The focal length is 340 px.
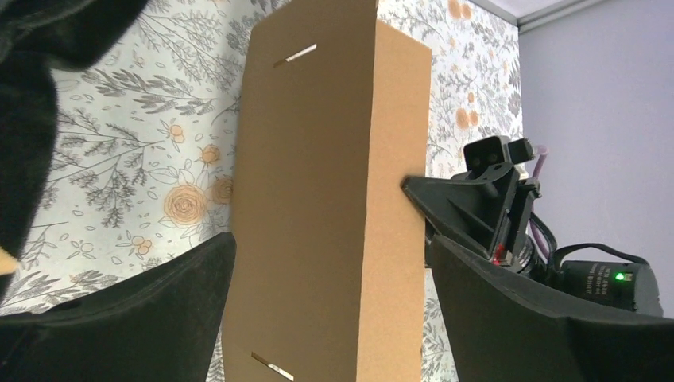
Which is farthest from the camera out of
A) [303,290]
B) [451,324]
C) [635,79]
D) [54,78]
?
[635,79]

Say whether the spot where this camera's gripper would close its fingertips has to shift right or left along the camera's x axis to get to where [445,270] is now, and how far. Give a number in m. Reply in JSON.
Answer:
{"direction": "right", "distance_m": 0.042}

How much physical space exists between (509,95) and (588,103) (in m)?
0.167

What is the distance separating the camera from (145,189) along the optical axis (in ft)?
1.008

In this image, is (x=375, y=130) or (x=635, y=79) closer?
(x=375, y=130)

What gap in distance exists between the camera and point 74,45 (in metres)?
0.268

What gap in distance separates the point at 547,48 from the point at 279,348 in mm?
873

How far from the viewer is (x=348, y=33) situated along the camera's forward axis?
0.233m

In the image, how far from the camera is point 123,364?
7.1 centimetres

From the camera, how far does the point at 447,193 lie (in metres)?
0.252

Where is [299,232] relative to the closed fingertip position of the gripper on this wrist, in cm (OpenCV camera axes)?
(-2.7, 1.0, 10.5)

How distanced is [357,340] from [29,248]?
256mm

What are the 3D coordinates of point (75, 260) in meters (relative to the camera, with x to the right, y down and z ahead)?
(-0.214, 0.053, 0.274)

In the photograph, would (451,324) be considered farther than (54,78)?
No

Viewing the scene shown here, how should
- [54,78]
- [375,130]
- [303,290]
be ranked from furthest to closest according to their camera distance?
[54,78] > [303,290] > [375,130]

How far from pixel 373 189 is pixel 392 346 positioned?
10.4cm

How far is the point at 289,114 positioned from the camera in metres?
0.278

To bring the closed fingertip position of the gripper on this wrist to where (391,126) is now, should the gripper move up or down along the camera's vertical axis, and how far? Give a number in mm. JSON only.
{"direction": "up", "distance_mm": 65}

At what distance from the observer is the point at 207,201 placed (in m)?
0.340

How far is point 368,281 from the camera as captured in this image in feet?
0.699

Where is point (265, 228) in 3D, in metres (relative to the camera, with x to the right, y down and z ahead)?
(-0.061, 0.028, 0.288)

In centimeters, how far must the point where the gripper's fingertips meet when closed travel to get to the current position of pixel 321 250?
8.9

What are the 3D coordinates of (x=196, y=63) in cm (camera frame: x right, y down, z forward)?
(-14.1, -13.0, 33.7)

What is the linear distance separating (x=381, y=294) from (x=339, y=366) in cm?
5.2

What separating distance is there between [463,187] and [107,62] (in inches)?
12.46

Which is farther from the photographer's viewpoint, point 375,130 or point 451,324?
point 375,130

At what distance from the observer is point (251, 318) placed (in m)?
0.291
